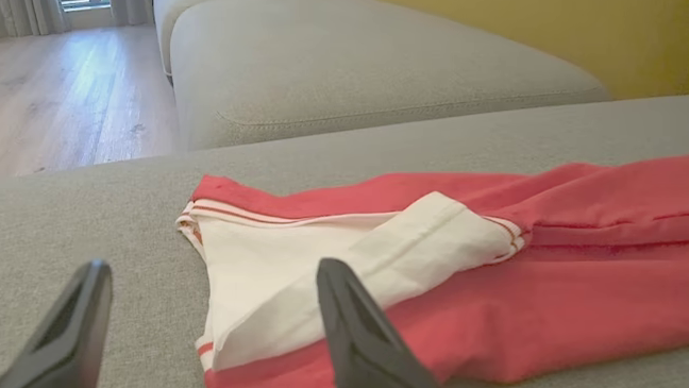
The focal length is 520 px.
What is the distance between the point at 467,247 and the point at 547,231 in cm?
5.6

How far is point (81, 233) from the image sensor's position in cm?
30.2

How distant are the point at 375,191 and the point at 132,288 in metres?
0.148

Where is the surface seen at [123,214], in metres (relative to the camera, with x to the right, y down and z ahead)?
(-0.145, 0.012, 0.324)

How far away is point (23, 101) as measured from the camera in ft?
6.099

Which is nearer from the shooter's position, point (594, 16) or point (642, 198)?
point (642, 198)

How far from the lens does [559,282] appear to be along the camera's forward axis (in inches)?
10.08

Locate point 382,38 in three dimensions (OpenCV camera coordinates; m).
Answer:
(0.055, -0.249, 0.892)

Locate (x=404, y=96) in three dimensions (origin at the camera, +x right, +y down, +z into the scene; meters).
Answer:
(0.071, -0.122, 0.703)

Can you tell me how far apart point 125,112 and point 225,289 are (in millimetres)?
1710

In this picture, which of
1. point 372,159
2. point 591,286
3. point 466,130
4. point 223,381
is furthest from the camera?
point 466,130

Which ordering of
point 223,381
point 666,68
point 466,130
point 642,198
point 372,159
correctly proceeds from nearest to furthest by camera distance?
point 223,381, point 642,198, point 372,159, point 466,130, point 666,68

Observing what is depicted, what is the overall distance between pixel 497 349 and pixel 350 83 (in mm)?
537

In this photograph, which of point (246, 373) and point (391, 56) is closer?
point (246, 373)

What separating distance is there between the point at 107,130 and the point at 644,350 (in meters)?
1.613

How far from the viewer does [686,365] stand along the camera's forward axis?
242 millimetres

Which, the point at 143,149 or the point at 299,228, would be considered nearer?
the point at 299,228

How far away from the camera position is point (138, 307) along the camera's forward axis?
0.242 meters

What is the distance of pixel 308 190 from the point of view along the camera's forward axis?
1.078 ft

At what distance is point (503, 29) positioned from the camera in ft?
3.550

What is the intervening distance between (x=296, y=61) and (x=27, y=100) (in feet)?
5.241

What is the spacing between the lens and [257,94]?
0.691 m

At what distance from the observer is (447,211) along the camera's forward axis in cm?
24.7
